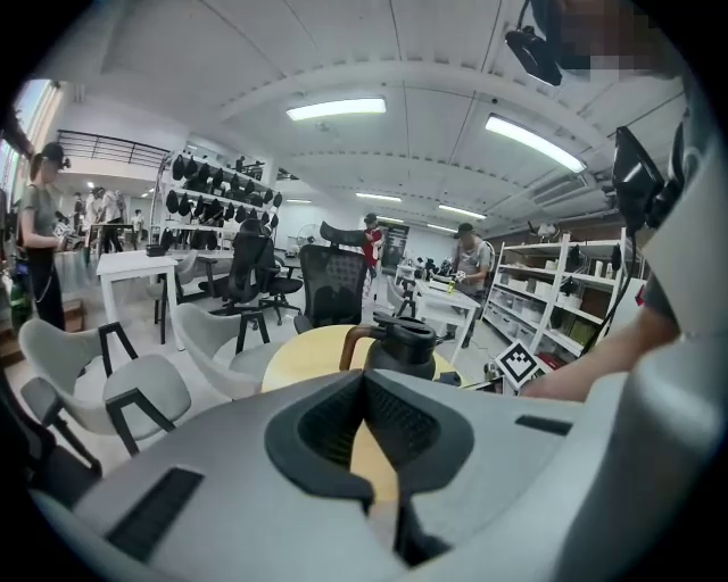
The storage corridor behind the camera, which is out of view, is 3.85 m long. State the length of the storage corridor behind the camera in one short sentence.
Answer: The storage corridor is 3.85 m long.
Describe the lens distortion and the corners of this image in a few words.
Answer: Strong fisheye distortion, dark corners
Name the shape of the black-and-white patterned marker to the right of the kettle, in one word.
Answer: Square
Checking: how far is the point at [242, 239] from my camera right now? Reply in plain English.
Answer: The point at [242, 239] sits about 1.32 metres away.
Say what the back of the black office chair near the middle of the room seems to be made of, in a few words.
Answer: Black mesh fabric
